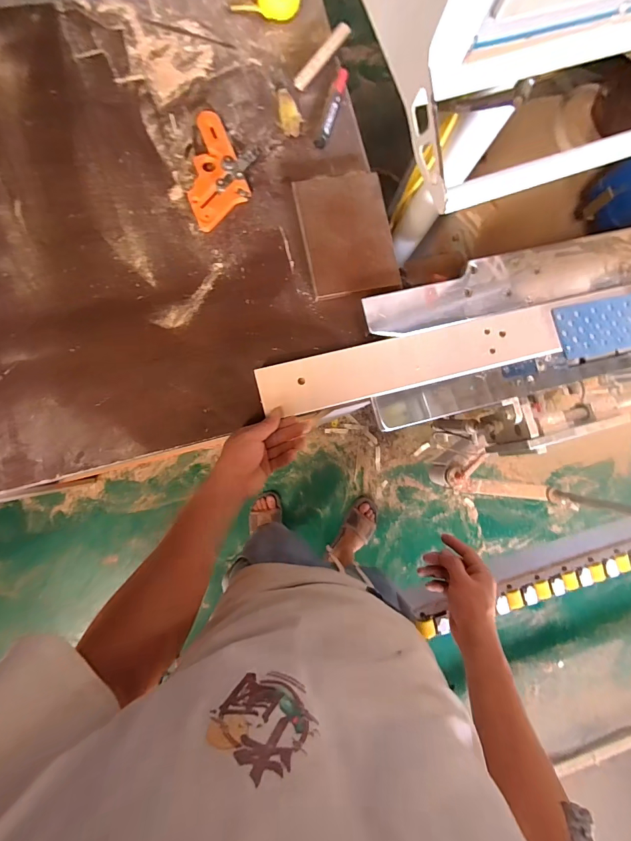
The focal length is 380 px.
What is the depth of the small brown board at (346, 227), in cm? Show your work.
Edge pixels: (336, 175), (363, 295)
Actual size across the view ≈ 19.9 cm
Size in the image = √((363 - 336)² + (295 - 175)²) = 123 px
Distance from the camera = focal length · actual size / size in the image = 380 · 19.9 / 123 = 61.5 cm
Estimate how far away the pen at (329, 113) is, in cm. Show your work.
Edge pixels: (345, 68), (317, 148)
Actual size across the view ≈ 14.1 cm
Size in the image = √((345 - 317)² + (148 - 68)²) = 85 px
Distance from the camera = focal length · actual size / size in the image = 380 · 14.1 / 85 = 63.0 cm
